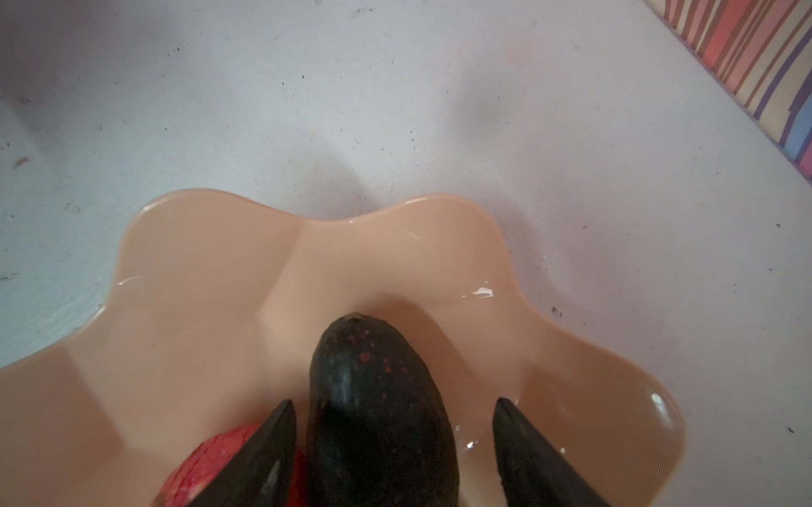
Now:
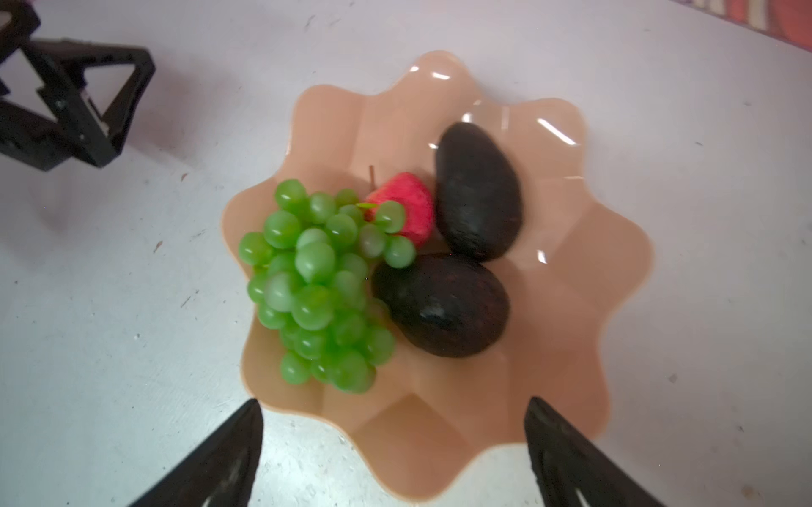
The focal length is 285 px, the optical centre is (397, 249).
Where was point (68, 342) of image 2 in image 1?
out of view
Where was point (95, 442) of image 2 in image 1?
out of view
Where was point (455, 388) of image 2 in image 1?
out of view
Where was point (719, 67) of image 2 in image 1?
out of view
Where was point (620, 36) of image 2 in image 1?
[731, 212]
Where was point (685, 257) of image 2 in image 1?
out of view
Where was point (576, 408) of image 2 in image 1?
out of view
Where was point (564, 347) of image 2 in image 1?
out of view
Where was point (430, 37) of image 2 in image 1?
[480, 94]
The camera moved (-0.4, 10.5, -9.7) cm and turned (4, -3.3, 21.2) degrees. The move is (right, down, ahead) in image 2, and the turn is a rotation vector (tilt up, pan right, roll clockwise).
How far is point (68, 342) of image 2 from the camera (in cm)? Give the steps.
Match in image 1: out of view, so can't triangulate
Depth ≈ 22.5 cm
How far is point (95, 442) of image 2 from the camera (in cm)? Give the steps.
Match in image 1: out of view, so can't triangulate
Depth ≈ 20.6 cm
